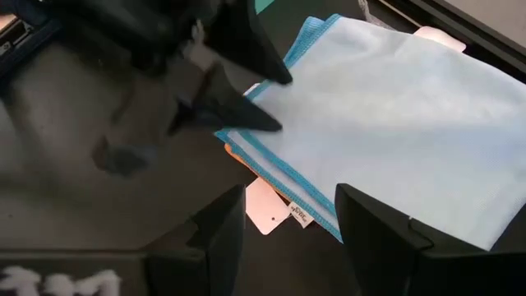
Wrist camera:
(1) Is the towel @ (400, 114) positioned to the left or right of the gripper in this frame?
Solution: right
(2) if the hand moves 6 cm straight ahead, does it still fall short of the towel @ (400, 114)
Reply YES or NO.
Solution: YES
